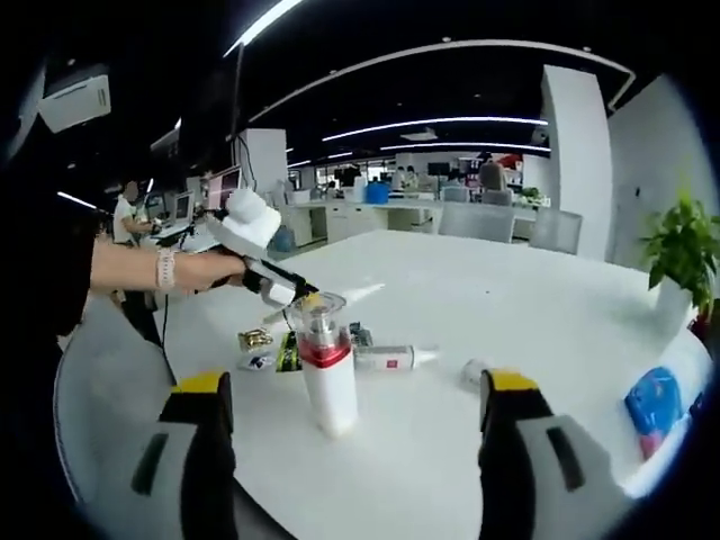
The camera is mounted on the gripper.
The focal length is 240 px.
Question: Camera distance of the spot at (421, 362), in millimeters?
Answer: 326 mm

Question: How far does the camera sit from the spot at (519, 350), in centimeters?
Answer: 30.8 cm

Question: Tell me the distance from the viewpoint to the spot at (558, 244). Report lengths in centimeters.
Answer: 126.6 cm

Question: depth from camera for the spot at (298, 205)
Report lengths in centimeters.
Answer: 358.5 cm

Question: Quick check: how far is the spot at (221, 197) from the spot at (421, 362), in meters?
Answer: 0.872 m

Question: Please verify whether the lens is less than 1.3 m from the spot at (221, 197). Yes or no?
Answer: Yes

